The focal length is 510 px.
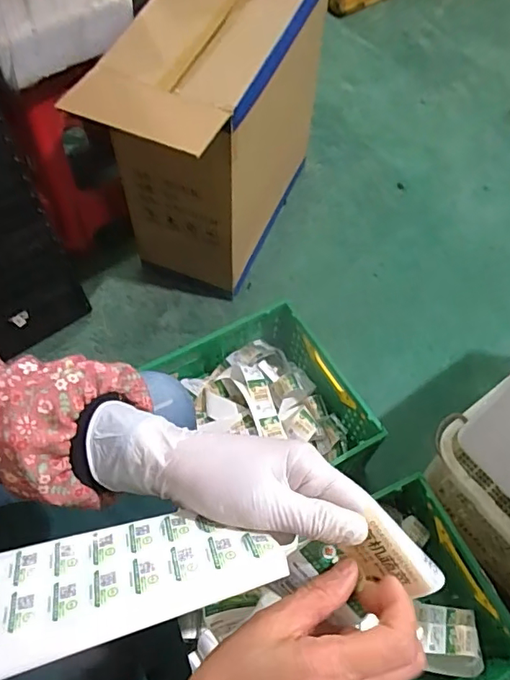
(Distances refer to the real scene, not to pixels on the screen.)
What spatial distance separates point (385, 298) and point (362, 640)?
4.143 feet

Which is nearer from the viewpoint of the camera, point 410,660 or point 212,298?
point 410,660

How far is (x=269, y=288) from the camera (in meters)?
1.448

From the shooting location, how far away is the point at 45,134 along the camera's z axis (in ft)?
4.277

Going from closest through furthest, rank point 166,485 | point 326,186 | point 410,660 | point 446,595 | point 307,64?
point 410,660, point 166,485, point 446,595, point 307,64, point 326,186

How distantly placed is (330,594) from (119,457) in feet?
0.455

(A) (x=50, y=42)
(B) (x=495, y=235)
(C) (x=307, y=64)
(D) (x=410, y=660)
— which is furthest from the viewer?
(B) (x=495, y=235)

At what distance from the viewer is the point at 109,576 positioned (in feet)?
0.781

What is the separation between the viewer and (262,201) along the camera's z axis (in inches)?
54.87

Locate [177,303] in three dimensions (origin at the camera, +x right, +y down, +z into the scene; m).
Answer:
(-0.215, -0.077, 1.461)

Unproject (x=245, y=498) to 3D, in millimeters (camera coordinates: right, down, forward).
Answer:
(-5, 85, 253)

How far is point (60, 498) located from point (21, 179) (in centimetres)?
92.6

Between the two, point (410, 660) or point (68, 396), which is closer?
point (410, 660)

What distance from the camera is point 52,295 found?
1.180 metres

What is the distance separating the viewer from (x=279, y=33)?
1.087 metres

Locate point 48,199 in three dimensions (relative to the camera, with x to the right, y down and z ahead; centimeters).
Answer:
(-55.5, -35.0, 148.1)

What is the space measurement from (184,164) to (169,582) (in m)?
1.032

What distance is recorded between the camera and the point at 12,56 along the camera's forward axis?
1.125 m

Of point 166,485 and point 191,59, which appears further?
point 191,59

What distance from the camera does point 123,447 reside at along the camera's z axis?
0.918 ft

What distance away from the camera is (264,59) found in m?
1.060

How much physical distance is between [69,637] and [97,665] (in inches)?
10.76

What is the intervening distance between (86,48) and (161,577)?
1190 mm
